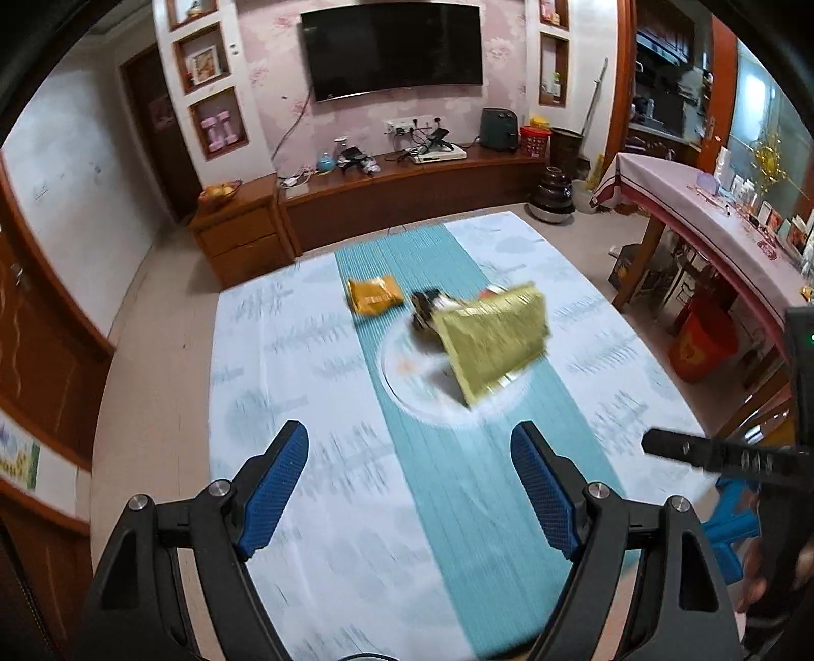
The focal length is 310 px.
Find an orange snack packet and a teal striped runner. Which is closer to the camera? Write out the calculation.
Orange snack packet: pixel (374, 296), depth ≈ 43.7 cm
Teal striped runner: pixel (458, 488), depth ≈ 29.0 cm
Compare the depths: 29.0 < 43.7
Answer: teal striped runner
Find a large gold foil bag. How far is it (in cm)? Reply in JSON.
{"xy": [496, 337], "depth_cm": 34.7}
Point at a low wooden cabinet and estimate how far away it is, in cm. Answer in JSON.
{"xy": [407, 190], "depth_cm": 155.9}
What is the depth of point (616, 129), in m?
1.30
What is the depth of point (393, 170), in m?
1.49
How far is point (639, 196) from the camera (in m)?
0.79
